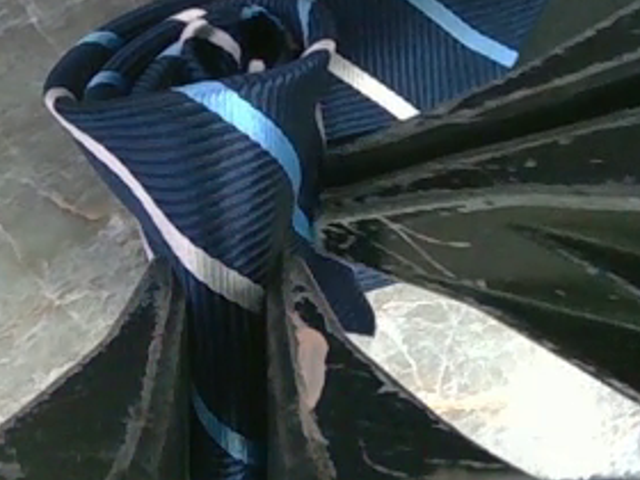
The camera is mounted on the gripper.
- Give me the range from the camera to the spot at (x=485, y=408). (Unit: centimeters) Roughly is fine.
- ~23 cm
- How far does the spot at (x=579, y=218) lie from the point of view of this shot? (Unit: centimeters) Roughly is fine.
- ~14 cm
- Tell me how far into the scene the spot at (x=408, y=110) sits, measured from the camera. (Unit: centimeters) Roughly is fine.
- ~17 cm
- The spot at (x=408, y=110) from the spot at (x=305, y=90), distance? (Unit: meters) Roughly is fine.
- ~0.05 m
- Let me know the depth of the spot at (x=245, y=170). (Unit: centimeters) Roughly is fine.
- ~12 cm
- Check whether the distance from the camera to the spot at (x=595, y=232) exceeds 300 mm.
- no
